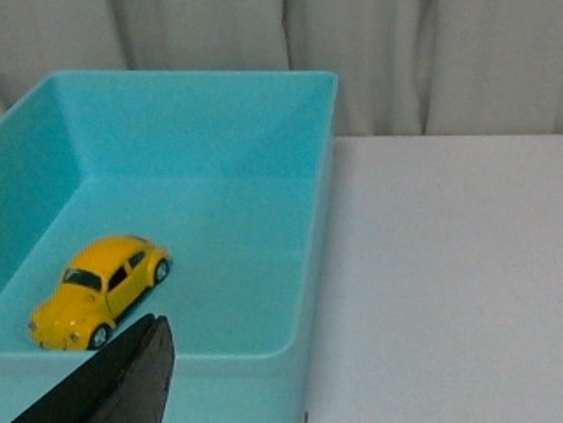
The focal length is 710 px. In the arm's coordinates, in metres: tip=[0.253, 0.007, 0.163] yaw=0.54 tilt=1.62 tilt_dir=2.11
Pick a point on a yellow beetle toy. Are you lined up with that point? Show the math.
Yellow beetle toy: at (101, 289)
Where the gripper would land if lowered straight down: below the image
Error right in the image ≈ -0.170 m
Error up in the image ≈ 0.261 m
Image right, in the arm's axes = (cos(yaw), sin(yaw)) = (cos(0.54), sin(0.54)) = (0.858, 0.514)
Image up, in the arm's axes = (-sin(yaw), cos(yaw)) = (-0.514, 0.858)
Move = error right · image right + error up · image up = -0.170 · (0.858, 0.514) + 0.261 · (-0.514, 0.858) = (-0.280, 0.137) m
Target = tip + move = (0.253, 0.007) + (-0.280, 0.137) = (-0.027, 0.144) m
Length of the move = √((-0.280)² + 0.137²) = 0.312 m
Lined up (within 0.02 m)? 0.312 ≥ 0.02, so no
